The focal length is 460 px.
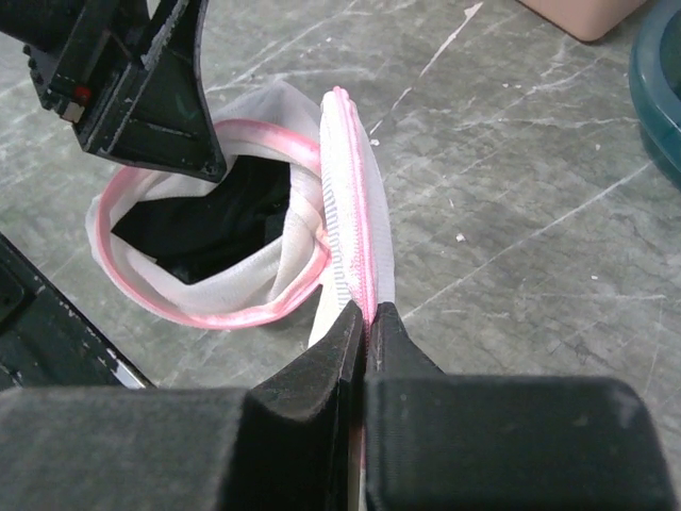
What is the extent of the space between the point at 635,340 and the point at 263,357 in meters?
0.26

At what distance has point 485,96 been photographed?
0.38m

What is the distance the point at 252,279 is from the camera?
0.933 ft

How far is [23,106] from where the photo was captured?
0.50 metres

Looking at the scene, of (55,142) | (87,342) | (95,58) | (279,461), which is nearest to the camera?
(279,461)

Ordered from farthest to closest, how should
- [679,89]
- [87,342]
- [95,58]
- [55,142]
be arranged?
[55,142], [87,342], [679,89], [95,58]

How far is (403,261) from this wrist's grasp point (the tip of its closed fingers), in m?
0.20

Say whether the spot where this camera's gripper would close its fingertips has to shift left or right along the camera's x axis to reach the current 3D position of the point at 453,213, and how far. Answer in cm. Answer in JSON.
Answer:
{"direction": "right", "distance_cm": 7.6}

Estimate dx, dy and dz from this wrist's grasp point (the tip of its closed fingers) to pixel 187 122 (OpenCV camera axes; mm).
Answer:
(-93, -90, 112)

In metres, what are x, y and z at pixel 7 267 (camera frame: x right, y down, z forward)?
(-0.280, 0.010, 0.421)

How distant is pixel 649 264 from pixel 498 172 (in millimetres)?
127

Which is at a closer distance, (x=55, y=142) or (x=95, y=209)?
(x=95, y=209)

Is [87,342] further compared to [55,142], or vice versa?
[55,142]

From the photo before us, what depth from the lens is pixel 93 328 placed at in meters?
0.39

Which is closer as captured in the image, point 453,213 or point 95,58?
point 95,58

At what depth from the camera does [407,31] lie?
1.384 feet

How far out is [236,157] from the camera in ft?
1.05

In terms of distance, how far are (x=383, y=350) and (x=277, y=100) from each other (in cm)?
25.3

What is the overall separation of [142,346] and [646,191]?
39.8 centimetres

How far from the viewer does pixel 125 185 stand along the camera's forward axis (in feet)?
1.09

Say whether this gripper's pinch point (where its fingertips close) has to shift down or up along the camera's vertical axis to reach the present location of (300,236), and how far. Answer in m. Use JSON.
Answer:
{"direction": "up", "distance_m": 0.029}

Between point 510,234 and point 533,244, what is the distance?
18 millimetres

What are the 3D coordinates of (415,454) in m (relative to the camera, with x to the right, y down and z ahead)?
(0.005, 0.013, 0.030)

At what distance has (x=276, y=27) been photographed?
46.0cm

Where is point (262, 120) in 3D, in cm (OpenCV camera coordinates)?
(-4.9, -8.6, 30.0)

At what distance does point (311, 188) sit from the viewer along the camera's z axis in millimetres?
276

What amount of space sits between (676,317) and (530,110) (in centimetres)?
19.2
